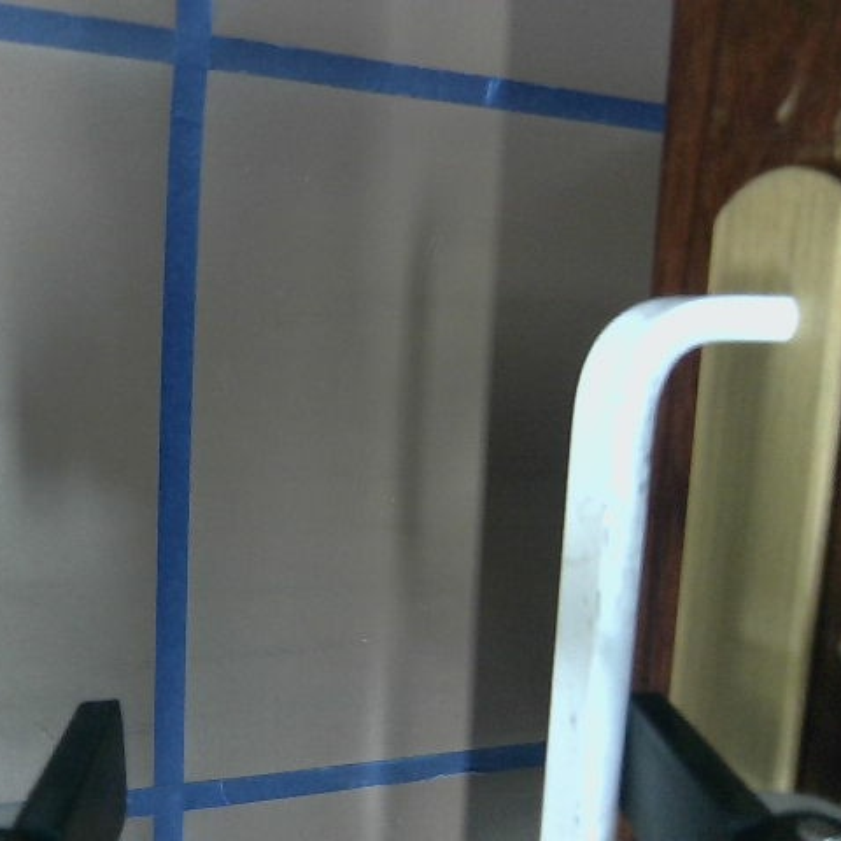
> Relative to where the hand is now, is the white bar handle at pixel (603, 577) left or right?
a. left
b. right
b. right
